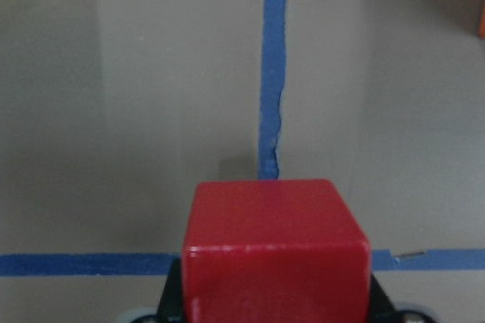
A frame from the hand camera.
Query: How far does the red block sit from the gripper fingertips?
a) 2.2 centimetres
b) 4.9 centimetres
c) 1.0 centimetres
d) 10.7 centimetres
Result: b
